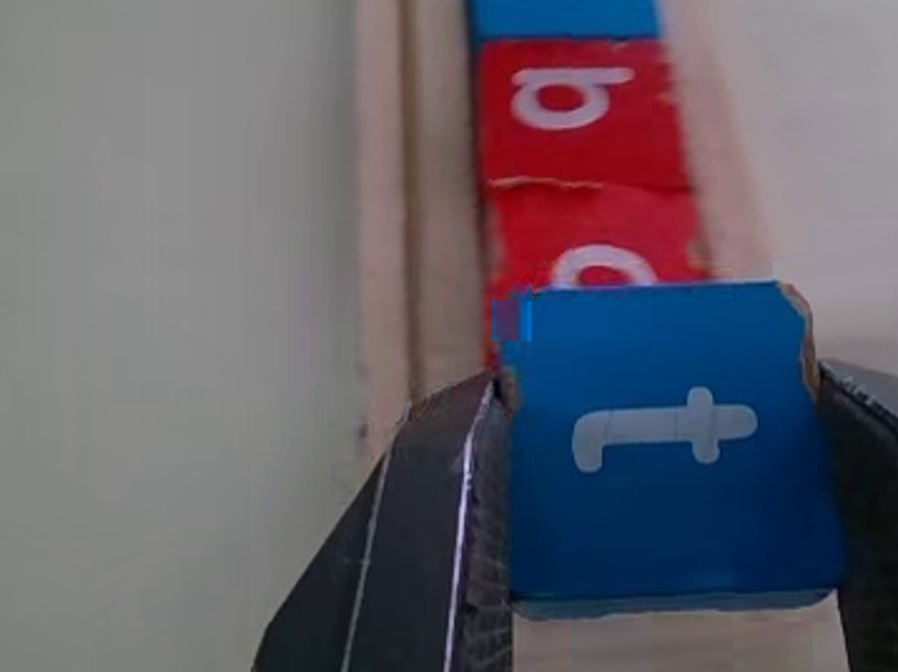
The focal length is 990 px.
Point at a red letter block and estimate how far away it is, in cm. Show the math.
Pixel: (575, 114)
Edges: (480, 115), (676, 115)
Span in pixels = 676 - 480 = 196 px
Actual span ≈ 3.1 cm
Distance = focal length × actual span / span in pixels = 990 × 3.1 / 196 = 15.7 cm
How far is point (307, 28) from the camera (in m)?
0.172
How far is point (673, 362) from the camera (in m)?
0.097
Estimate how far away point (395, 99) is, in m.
0.162
